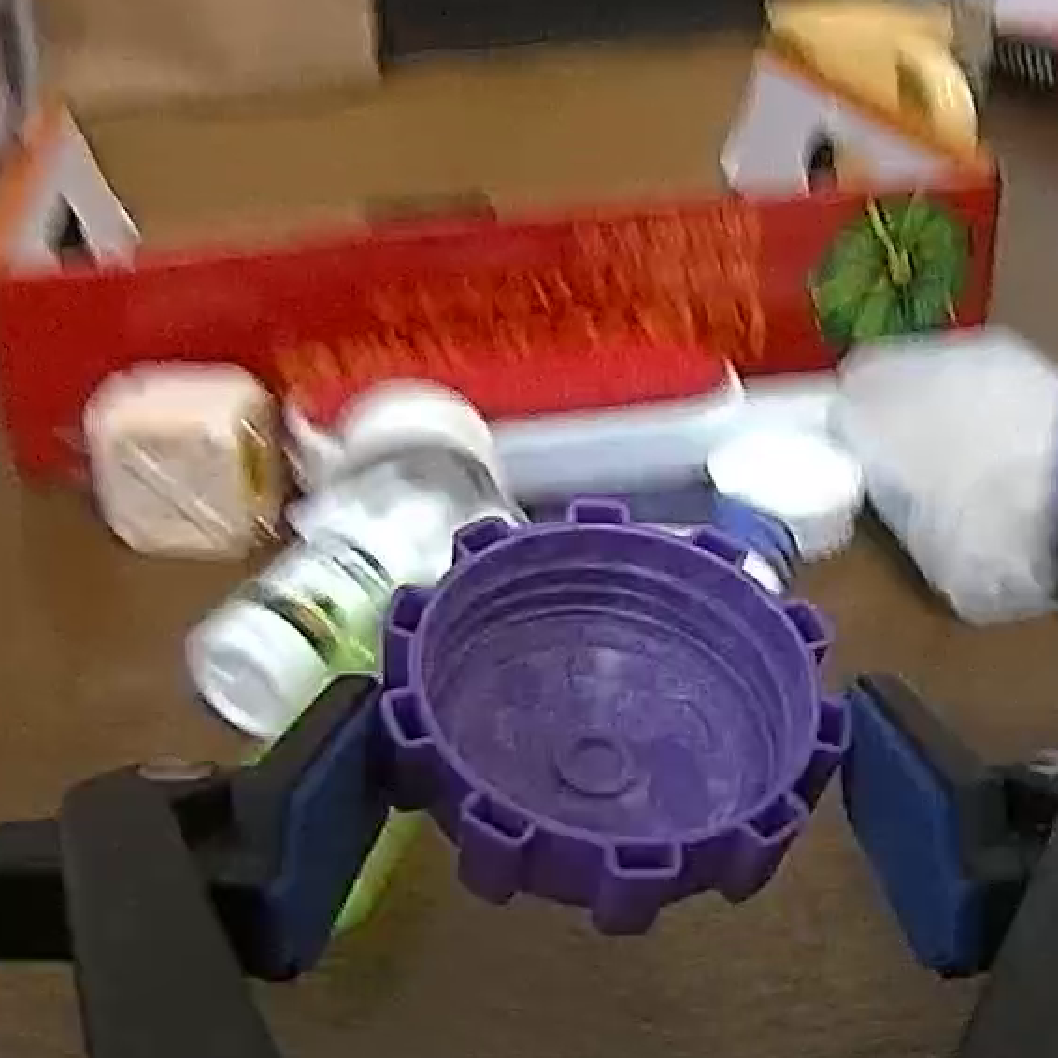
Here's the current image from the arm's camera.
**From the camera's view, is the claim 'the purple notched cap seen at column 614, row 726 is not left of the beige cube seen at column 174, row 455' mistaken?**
no

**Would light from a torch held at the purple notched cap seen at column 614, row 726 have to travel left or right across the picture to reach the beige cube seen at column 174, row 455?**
left

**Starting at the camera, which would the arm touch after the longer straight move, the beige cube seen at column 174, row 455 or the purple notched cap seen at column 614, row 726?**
the beige cube

